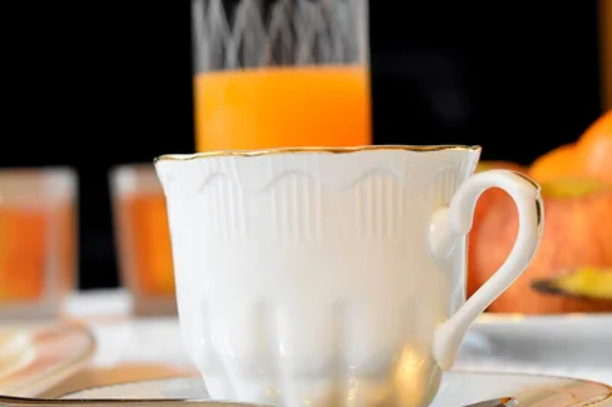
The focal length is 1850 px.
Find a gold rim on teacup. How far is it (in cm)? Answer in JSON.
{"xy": [316, 151], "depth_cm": 45.1}
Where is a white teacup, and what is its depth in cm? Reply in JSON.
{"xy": [332, 271], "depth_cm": 45.5}
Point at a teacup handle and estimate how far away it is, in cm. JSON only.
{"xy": [461, 228], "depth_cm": 45.7}
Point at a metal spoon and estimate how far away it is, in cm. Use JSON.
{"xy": [217, 406], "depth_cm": 44.9}
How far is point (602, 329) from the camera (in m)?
0.61
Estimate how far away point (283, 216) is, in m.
0.46
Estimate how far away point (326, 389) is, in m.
0.46
